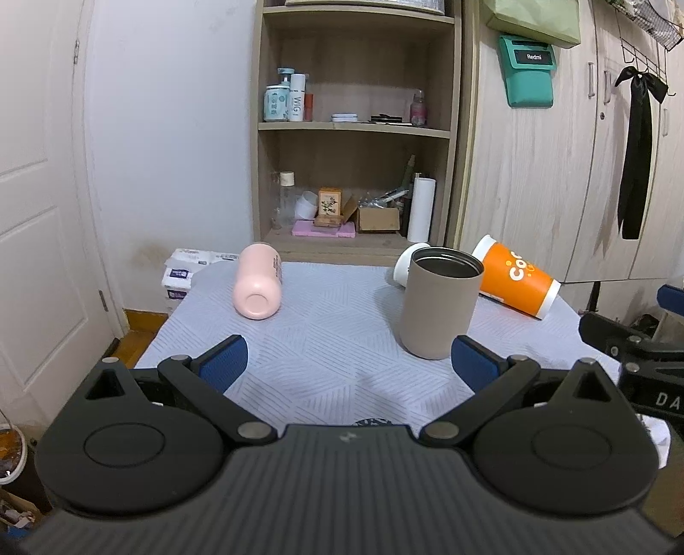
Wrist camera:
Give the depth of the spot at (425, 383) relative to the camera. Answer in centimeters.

28.9 cm.

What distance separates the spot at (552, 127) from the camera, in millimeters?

614 mm.

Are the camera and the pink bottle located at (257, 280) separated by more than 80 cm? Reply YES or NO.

NO.

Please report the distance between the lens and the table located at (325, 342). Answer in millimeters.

342 mm.

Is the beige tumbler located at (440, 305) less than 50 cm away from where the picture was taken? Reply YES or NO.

YES.

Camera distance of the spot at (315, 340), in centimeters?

34.4 cm.

